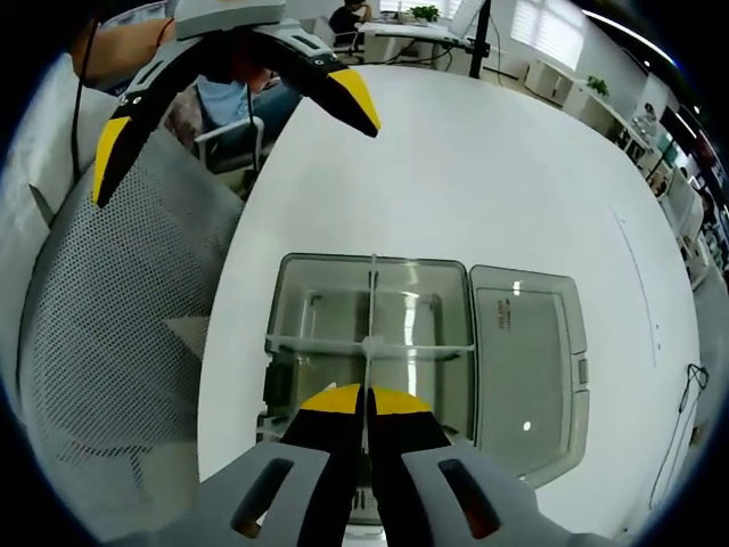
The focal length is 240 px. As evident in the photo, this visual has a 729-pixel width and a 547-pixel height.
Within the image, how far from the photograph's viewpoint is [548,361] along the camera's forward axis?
133 millimetres

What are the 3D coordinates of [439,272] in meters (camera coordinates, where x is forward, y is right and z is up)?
(0.145, 0.046, 0.004)

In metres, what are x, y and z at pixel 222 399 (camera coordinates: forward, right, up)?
(0.146, -0.110, -0.093)

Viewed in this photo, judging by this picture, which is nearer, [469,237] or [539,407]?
[539,407]

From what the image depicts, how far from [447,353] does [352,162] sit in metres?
0.220

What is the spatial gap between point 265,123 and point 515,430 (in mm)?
1003

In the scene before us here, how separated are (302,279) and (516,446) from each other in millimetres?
188

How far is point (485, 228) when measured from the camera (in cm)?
21.0

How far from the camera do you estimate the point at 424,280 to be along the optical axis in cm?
15.7

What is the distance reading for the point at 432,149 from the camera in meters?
0.262

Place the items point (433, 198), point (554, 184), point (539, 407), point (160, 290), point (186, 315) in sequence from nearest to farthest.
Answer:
point (539, 407) → point (160, 290) → point (186, 315) → point (433, 198) → point (554, 184)

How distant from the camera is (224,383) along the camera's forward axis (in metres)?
0.152

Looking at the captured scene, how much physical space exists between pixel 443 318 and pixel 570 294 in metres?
0.118

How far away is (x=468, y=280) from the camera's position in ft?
0.465

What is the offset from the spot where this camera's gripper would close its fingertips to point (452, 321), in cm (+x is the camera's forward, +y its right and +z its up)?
(2.6, 5.4, 3.3)

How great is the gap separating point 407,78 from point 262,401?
0.617m

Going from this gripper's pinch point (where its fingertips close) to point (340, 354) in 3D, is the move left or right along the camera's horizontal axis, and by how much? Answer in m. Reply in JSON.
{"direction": "left", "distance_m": 0.021}

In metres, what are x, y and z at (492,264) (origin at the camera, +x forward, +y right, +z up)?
(0.193, 0.113, 0.013)

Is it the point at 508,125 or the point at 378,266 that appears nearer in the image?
the point at 378,266

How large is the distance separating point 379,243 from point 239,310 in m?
0.130

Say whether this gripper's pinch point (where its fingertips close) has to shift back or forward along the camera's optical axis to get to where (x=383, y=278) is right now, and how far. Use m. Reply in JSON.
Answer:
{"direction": "forward", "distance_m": 0.036}

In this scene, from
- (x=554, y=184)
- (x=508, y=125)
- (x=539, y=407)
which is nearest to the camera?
(x=539, y=407)

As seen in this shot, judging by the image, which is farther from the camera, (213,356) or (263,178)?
(263,178)

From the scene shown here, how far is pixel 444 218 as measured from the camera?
8.45 inches

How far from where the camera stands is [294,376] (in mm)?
151

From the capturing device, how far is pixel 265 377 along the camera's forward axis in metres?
0.120

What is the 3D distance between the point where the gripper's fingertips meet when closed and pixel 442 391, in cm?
5.5
